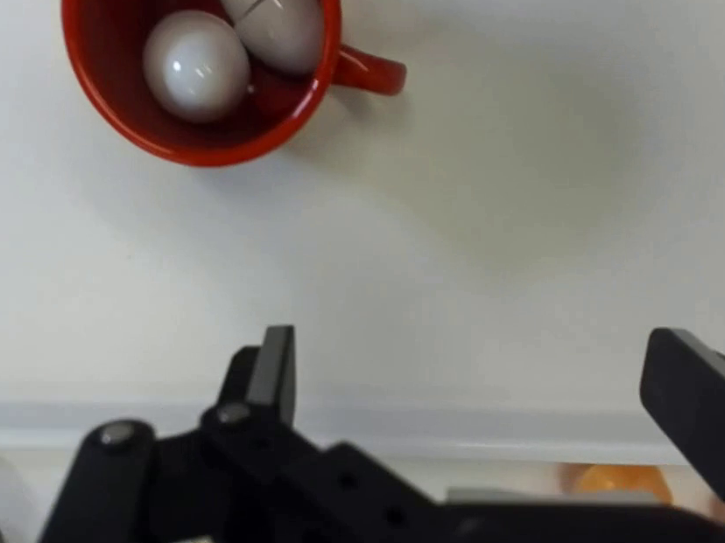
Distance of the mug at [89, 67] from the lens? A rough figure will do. 21 centimeters
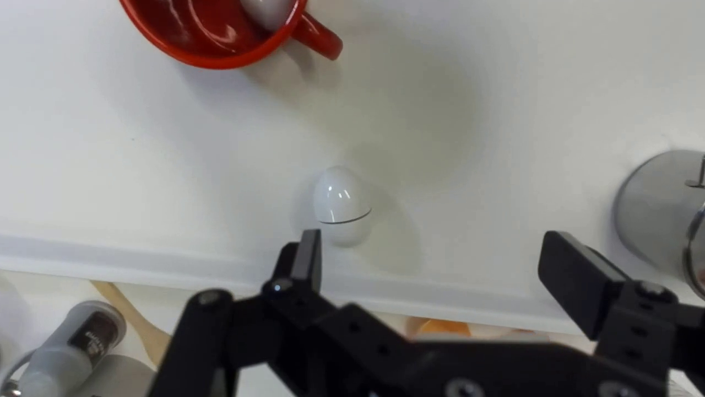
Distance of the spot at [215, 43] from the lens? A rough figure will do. 24 centimeters
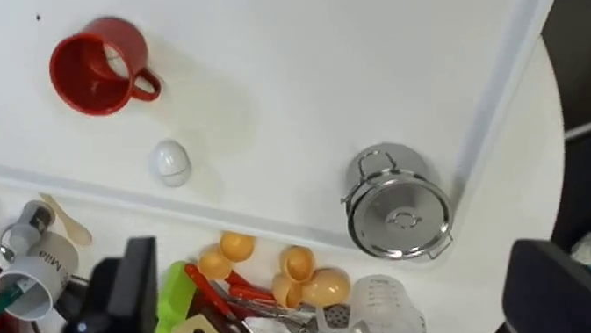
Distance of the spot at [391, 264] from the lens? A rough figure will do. 83 centimeters
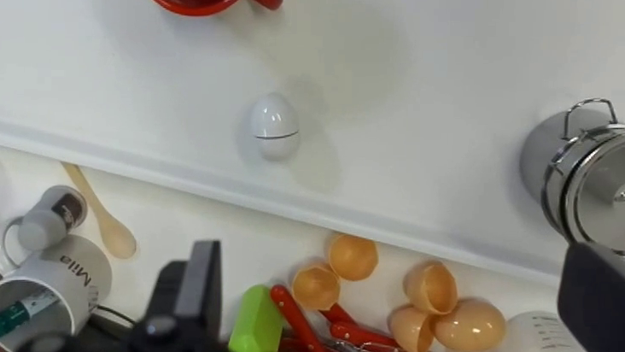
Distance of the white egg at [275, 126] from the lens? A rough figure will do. 50 centimeters
